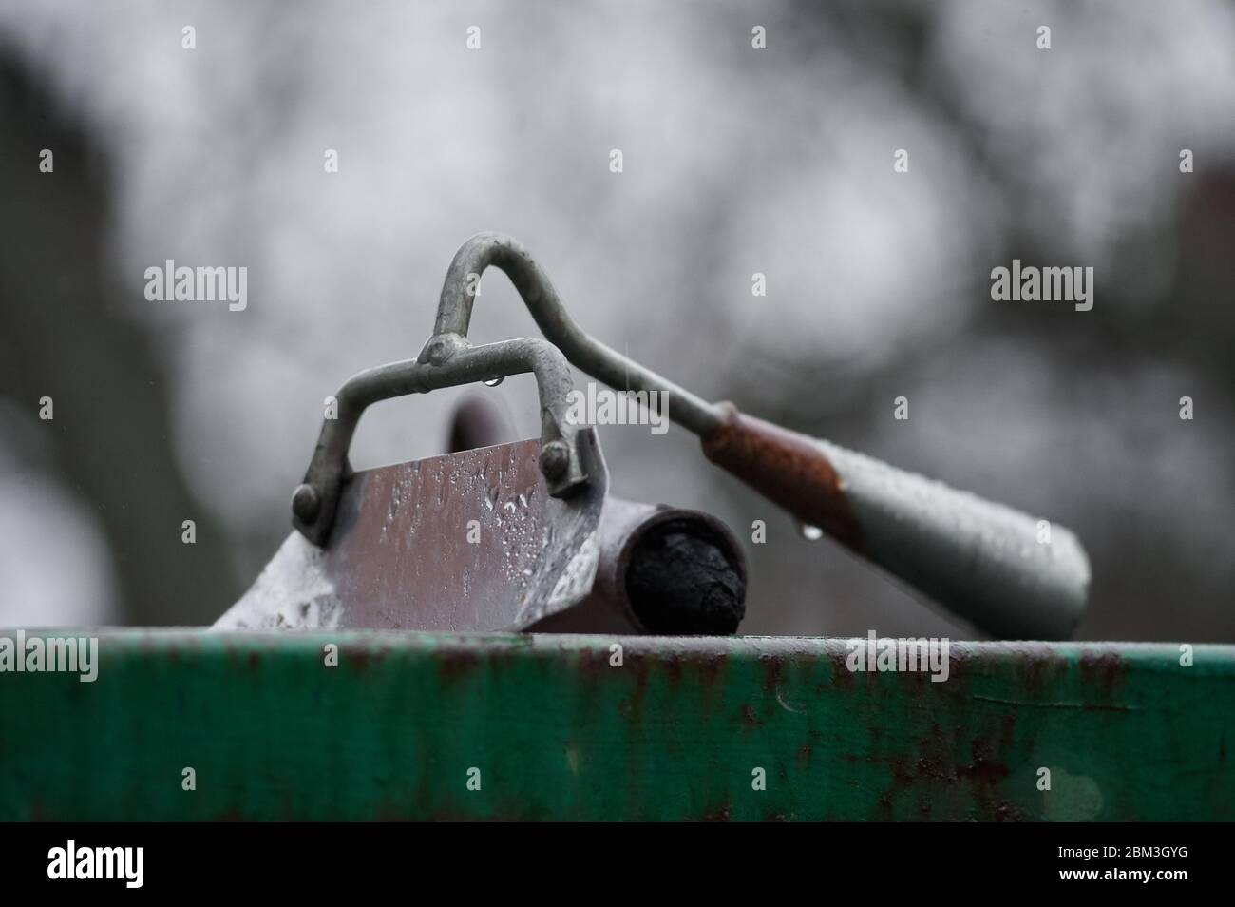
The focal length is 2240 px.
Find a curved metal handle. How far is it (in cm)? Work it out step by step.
Location: (437, 377)
Edge pixels: (309, 464), (568, 377)
Apparent size = √((568 − 309)² + (464 − 377)²) = 273 px
True size ≈ 7.9 cm
Distance from the camera = focal length × true size / apparent size = 2240 × 7.9 / 273 = 64.8 cm
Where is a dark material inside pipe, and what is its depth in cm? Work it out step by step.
Location: (686, 581)
Edge pixels: (638, 540), (736, 626)
Apparent size = √((736 − 638)² + (626 − 540)²) = 130 px
True size ≈ 3.4 cm
Distance from the camera = focal length × true size / apparent size = 2240 × 3.4 / 130 = 58.6 cm
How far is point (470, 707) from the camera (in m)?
0.491
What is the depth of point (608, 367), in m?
0.707
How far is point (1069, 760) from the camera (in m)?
0.529
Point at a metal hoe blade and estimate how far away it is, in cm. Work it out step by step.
Location: (441, 548)
Edge pixels: (215, 626), (600, 511)
Apparent size = √((600 − 215)² + (626 − 511)²) = 402 px
True size ≈ 11.3 cm
Distance from the camera = focal length × true size / apparent size = 2240 × 11.3 / 402 = 63.0 cm
